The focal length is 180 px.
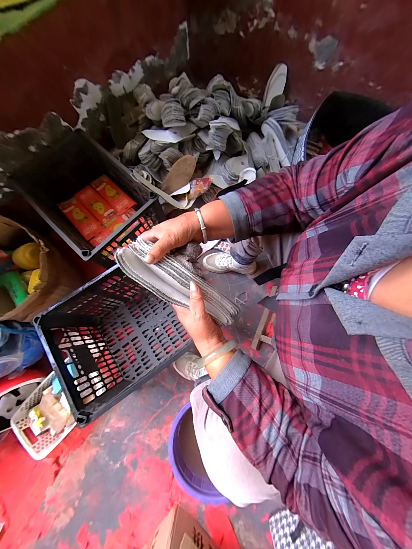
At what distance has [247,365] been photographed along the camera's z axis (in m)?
0.287

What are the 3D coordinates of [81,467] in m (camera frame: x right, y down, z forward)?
(-0.469, 0.727, 0.667)

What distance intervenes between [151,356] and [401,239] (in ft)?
2.651

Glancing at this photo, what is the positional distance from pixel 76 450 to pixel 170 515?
1.345 feet

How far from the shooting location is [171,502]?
0.627 m

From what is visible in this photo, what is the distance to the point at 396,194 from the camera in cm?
16.3

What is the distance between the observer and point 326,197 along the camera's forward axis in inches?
10.11

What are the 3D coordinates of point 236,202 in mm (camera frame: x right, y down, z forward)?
(52, -122, 300)

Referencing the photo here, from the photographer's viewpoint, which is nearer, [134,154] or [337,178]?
[337,178]

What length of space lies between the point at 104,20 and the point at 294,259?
4.044ft

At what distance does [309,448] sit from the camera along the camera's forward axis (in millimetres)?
217

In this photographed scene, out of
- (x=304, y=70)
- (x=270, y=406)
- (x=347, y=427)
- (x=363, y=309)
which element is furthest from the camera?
(x=304, y=70)

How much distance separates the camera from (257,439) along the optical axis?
0.246 meters

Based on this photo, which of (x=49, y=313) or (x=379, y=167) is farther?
(x=49, y=313)

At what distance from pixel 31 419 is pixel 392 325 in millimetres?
1056

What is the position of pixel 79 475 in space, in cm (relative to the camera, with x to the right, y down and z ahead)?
(-47.1, 75.1, 66.2)

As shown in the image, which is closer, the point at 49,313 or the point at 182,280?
the point at 182,280

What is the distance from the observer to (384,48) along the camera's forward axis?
0.716 meters

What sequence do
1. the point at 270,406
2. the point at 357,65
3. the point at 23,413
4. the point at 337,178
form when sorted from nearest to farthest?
the point at 337,178 < the point at 270,406 < the point at 23,413 < the point at 357,65

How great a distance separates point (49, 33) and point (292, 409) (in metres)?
1.238

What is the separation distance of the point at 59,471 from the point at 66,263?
0.785m

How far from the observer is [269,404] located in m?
0.258

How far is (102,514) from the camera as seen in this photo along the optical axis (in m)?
0.637
